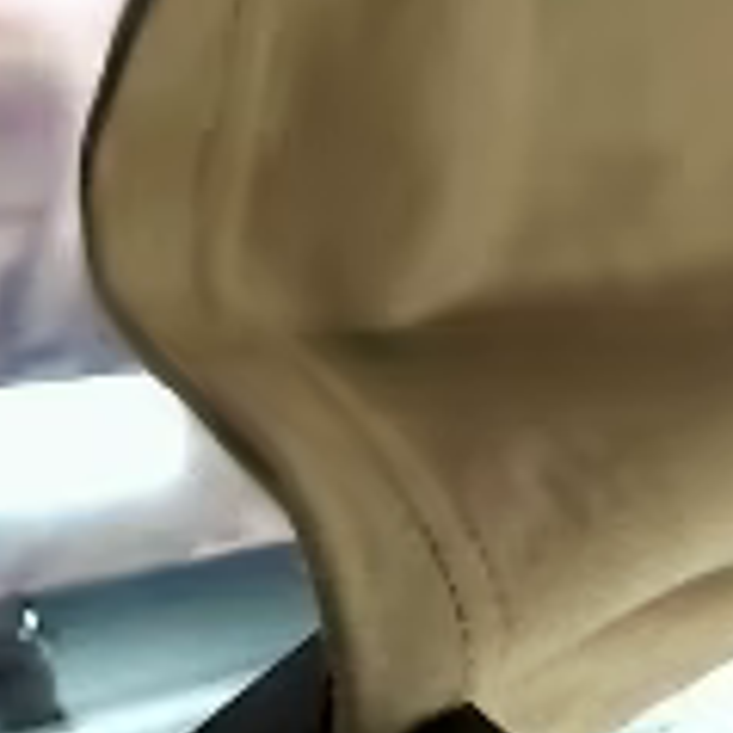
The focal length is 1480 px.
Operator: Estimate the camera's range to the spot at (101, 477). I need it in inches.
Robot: 12.1
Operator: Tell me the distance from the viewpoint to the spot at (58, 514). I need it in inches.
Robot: 12.0
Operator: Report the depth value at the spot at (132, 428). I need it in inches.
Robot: 12.0
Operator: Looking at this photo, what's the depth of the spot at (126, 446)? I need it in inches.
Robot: 12.1
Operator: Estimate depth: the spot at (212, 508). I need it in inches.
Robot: 12.9
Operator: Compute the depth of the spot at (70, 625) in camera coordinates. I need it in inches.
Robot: 12.8
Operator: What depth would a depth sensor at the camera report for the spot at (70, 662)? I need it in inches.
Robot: 13.1
